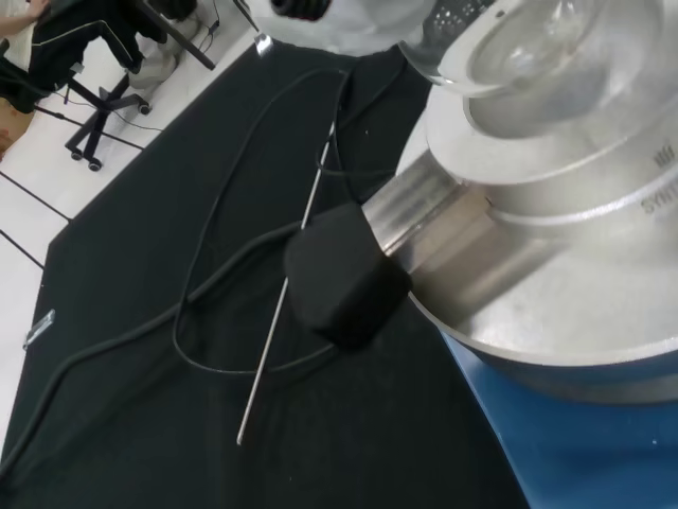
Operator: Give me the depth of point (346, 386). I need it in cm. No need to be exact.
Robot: Around 32 cm
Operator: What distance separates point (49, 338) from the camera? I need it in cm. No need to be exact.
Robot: Around 57 cm
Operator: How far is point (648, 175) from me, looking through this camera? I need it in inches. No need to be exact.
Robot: Around 6 in
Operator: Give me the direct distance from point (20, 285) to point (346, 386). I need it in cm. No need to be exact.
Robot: Around 289 cm
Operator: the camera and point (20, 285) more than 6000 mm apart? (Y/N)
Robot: N
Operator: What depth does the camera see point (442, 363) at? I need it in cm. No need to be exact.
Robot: Around 29 cm
